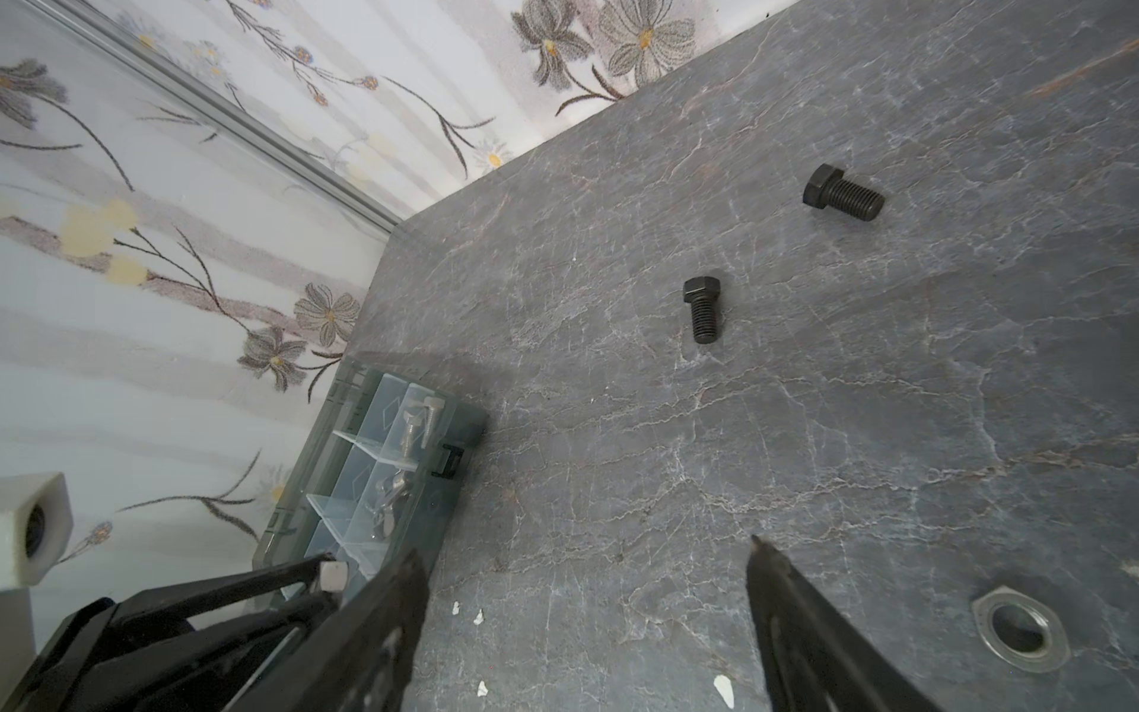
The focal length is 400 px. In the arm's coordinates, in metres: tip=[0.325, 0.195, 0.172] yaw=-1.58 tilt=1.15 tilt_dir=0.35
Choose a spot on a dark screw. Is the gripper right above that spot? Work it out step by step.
Dark screw: at (860, 201)
Going straight down, the gripper lands at: (780, 589)
Gap right in the image ≈ 0.096 m
Gap up in the image ≈ 0.182 m
Image right, in the arm's axes = (cos(yaw), sin(yaw)) = (cos(-1.58), sin(-1.58)) = (-0.009, -1.000)
Image up, in the arm's axes = (-sin(yaw), cos(yaw)) = (1.000, -0.009)
Move = gap right · image right + gap up · image up = 0.096 · (-0.009, -1.000) + 0.182 · (1.000, -0.009) = (0.181, -0.098) m
Goal = tip + move = (0.325, 0.195) + (0.181, -0.098) = (0.506, 0.097) m
Distance to move = √(0.181² + (-0.098)²) = 0.206 m
Lined up (within 0.02 m)? 0.206 ≥ 0.02, so no
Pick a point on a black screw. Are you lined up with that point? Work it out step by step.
Black screw: at (702, 288)
Going straight down, the gripper lands at: (780, 589)
Gap right in the image ≈ -0.002 m
Gap up in the image ≈ 0.164 m
Image right, in the arm's axes = (cos(yaw), sin(yaw)) = (cos(-1.58), sin(-1.58)) = (-0.009, -1.000)
Image up, in the arm's axes = (-sin(yaw), cos(yaw)) = (1.000, -0.009)
Move = gap right · image right + gap up · image up = -0.002 · (-0.009, -1.000) + 0.164 · (1.000, -0.009) = (0.164, 0.001) m
Goal = tip + move = (0.325, 0.195) + (0.164, 0.001) = (0.489, 0.196) m
Distance to move = √(0.164² + 0.001²) = 0.164 m
Lined up (within 0.02 m)? 0.164 ≥ 0.02, so no
